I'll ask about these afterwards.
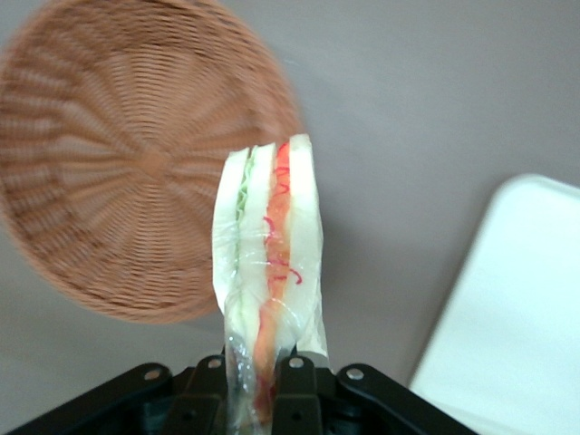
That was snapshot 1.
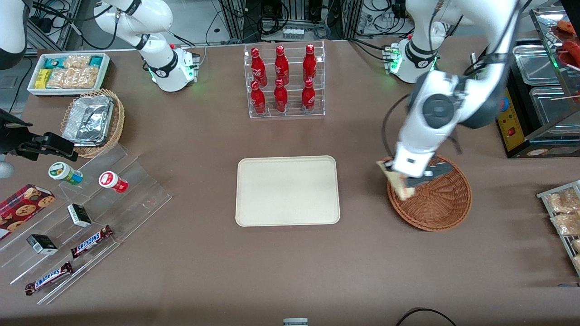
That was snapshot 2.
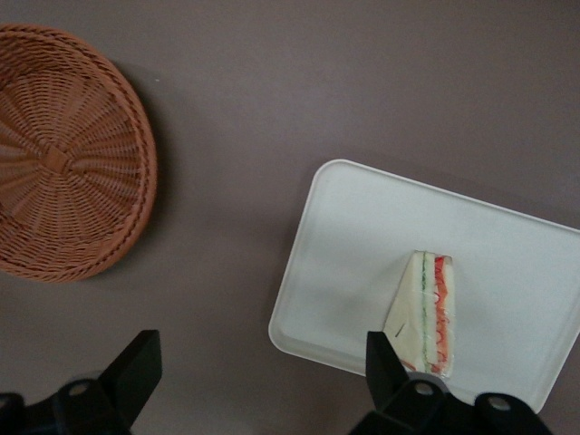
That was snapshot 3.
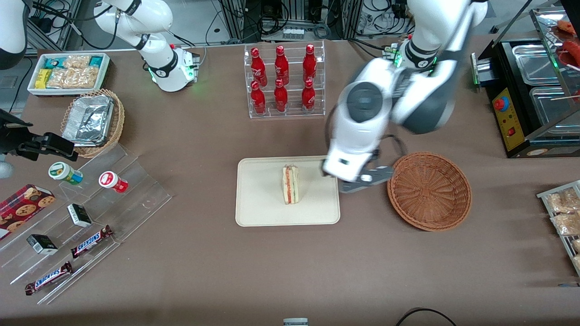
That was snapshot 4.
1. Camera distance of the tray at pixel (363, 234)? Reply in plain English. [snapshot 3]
17.7 inches or so.
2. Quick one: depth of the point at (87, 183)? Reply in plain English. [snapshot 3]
17.5 inches.
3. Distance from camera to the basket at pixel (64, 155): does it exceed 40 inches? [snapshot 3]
No.
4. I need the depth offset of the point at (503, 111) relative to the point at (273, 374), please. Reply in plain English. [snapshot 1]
7.8 inches farther.
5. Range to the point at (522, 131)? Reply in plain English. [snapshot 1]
About 12.6 inches from the camera.
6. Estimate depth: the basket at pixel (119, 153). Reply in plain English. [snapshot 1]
13.7 inches or so.
